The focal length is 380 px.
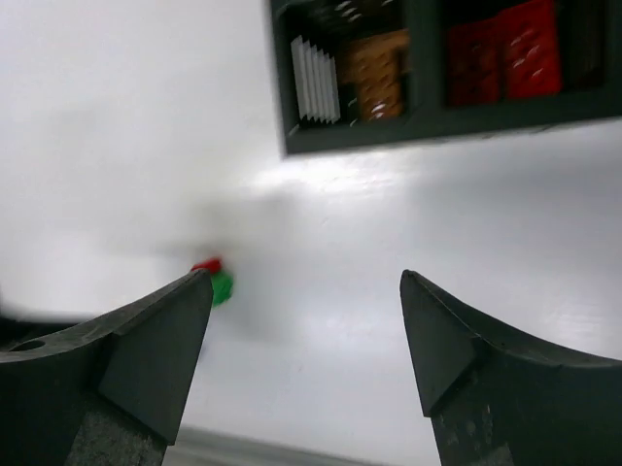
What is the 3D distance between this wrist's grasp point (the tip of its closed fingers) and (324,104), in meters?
0.187

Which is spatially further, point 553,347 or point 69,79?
point 69,79

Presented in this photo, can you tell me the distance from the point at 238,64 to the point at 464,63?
0.749ft

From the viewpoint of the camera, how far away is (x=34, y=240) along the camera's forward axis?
1.879 ft

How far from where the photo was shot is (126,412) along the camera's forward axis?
0.086 m

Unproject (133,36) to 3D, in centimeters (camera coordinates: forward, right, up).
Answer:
(43.4, -21.4, 22.3)

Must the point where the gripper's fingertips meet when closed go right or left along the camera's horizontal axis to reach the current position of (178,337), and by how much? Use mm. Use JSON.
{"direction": "left", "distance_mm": 37}

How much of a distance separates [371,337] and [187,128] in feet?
1.009

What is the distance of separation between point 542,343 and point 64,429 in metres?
0.094

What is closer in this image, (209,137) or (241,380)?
(209,137)

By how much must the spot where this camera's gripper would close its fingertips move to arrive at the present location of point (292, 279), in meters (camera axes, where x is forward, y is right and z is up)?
(0.269, -0.024, -0.034)

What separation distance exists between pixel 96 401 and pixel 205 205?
15.07 inches

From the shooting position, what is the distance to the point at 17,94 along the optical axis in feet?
1.723

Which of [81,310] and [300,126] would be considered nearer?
[300,126]

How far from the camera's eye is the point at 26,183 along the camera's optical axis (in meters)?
0.554

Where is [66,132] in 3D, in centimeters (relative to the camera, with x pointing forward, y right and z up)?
(50.4, -33.8, 13.1)

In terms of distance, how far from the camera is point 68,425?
0.067 m

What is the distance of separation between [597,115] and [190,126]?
0.378m

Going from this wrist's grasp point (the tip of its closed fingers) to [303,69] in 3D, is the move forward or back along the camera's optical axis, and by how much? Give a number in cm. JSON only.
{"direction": "forward", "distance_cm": 11.3}

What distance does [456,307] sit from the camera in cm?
10.4

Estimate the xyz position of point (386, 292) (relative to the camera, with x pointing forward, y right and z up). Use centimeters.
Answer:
(38.1, 6.7, -6.2)

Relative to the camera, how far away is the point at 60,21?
47.1 cm

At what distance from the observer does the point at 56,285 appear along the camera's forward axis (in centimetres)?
57.5

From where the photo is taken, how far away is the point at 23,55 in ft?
1.661

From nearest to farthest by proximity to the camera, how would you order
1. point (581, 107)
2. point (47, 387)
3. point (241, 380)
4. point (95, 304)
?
point (47, 387)
point (581, 107)
point (241, 380)
point (95, 304)

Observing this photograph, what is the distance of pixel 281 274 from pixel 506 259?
0.226m

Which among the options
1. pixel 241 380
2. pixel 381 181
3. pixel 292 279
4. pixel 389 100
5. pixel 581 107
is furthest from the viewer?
pixel 241 380
